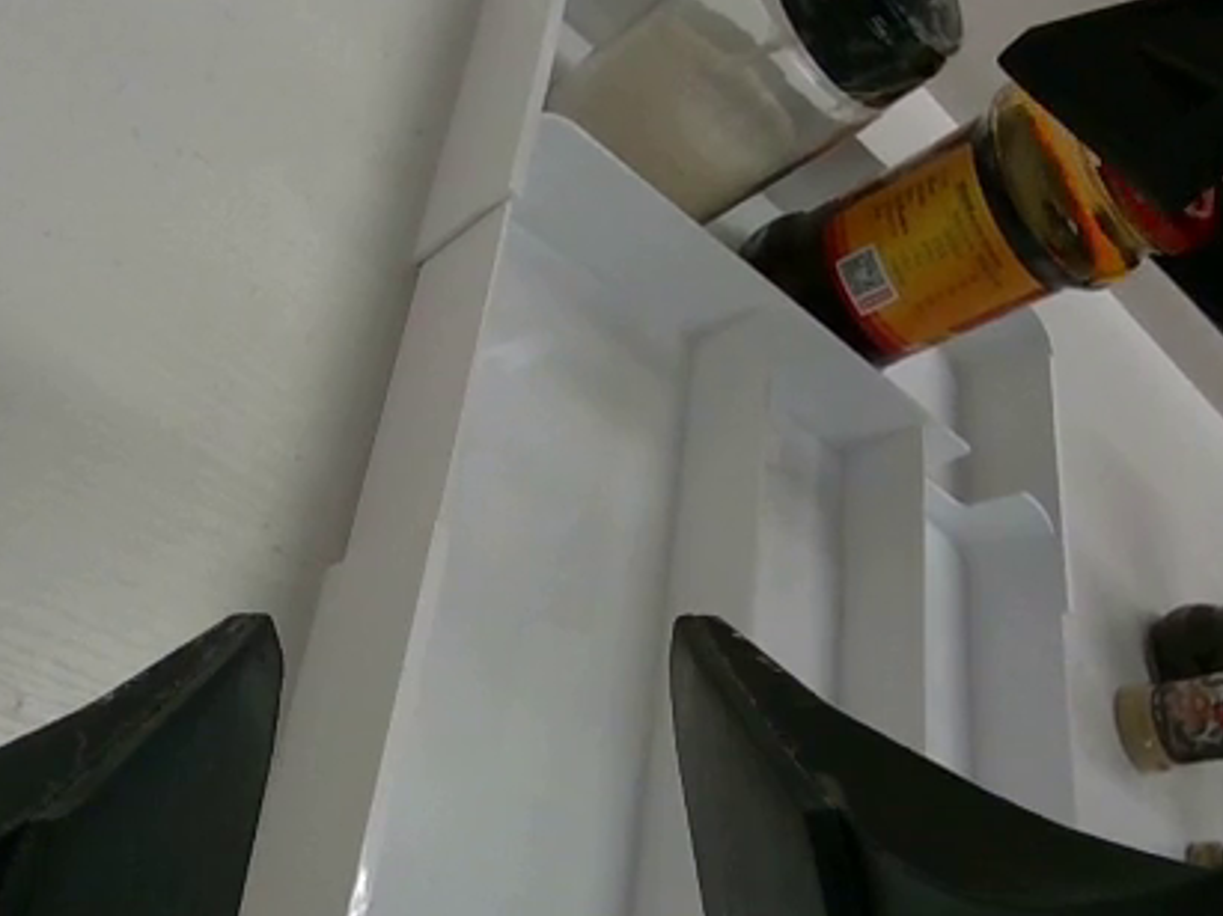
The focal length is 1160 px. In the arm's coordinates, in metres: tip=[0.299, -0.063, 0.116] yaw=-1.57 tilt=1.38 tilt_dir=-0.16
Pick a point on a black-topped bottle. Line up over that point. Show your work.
Black-topped bottle: pixel (816, 19)
Going straight down, the gripper lands at: (130, 776)
Offset right in the picture: about 0.107 m
Offset up in the picture: about 0.188 m
Picture right, in the arm's axes = (cos(yaw), sin(yaw)) = (cos(-1.57), sin(-1.57)) = (0.001, -1.000)
Picture up, in the arm's axes = (-sin(yaw), cos(yaw)) = (1.000, 0.001)
Move = offset right * picture right + offset up * picture up = 0.107 * (0.001, -1.000) + 0.188 * (1.000, 0.001) = (0.188, -0.107) m
Target = tip + move = (0.299, -0.063) + (0.188, -0.107) = (0.487, -0.170) m
Length of the move = sqrt(0.188^2 + (-0.107)^2) = 0.216 m
Lined up before the move (within 0.02 m)? 0.216 >= 0.02, so no
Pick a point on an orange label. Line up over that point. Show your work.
Orange label: pixel (923, 260)
Going straight down, the gripper lands at: (130, 776)
Offset right in the picture: about 0.188 m
Offset up in the picture: about 0.166 m
Picture right, in the arm's axes = (cos(yaw), sin(yaw)) = (cos(-1.57), sin(-1.57)) = (0.001, -1.000)
Picture up, in the arm's axes = (-sin(yaw), cos(yaw)) = (1.000, 0.001)
Move = offset right * picture right + offset up * picture up = 0.188 * (0.001, -1.000) + 0.166 * (1.000, 0.001) = (0.166, -0.188) m
Target = tip + move = (0.299, -0.063) + (0.166, -0.188) = (0.465, -0.251) m
Length of the move = sqrt(0.166^2 + (-0.188)^2) = 0.251 m
Lined up before the move (within 0.02 m)? 0.251 >= 0.02, so no
